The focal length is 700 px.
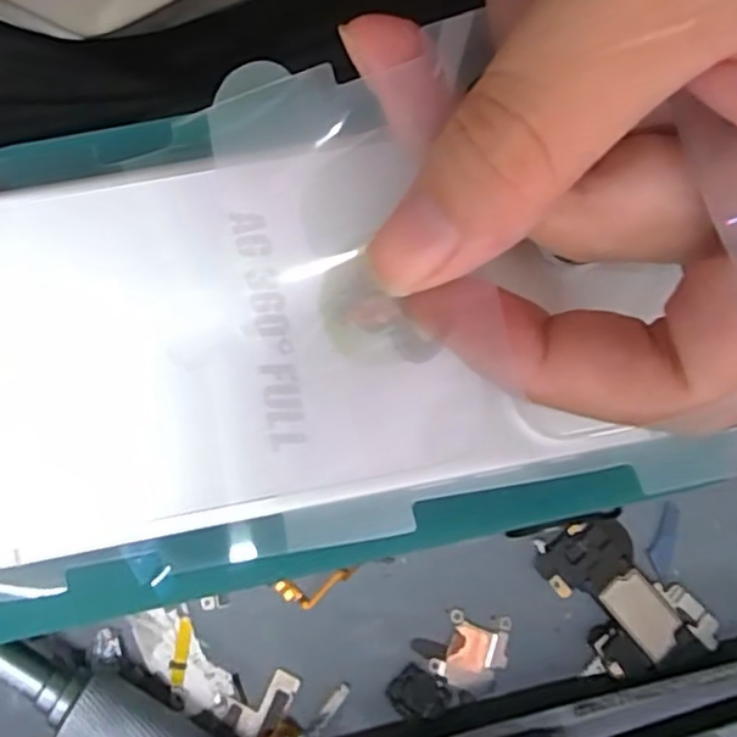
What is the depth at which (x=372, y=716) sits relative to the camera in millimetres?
170

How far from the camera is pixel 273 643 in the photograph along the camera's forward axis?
171 mm

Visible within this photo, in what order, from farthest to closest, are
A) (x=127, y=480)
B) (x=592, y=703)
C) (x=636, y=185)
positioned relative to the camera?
1. (x=592, y=703)
2. (x=127, y=480)
3. (x=636, y=185)

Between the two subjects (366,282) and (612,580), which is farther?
(612,580)

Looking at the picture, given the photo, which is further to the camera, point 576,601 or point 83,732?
point 576,601

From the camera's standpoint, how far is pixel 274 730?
16.8cm

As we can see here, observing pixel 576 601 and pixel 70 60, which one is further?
pixel 70 60

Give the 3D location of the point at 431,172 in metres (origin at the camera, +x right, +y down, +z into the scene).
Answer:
(0.011, -0.035, 0.119)

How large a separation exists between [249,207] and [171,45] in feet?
1.165

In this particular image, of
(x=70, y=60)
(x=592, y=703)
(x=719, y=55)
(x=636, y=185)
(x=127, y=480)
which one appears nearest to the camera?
(x=719, y=55)

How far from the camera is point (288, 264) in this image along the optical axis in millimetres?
141

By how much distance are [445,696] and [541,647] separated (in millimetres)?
25

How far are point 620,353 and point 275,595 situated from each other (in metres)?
0.098

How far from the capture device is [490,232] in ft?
0.385

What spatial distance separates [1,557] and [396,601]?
8.7 centimetres

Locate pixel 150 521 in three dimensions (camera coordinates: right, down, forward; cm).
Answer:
(-4.4, 3.0, 14.3)

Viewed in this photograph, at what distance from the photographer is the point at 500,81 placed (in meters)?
0.106

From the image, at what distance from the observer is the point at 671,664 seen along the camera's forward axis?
171 millimetres

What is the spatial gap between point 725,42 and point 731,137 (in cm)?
2.1

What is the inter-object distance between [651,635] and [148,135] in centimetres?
15.8

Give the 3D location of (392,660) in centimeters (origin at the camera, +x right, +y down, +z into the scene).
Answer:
(0.5, 6.6, 17.3)

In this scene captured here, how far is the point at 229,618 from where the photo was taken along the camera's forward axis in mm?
170

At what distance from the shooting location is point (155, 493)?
143mm
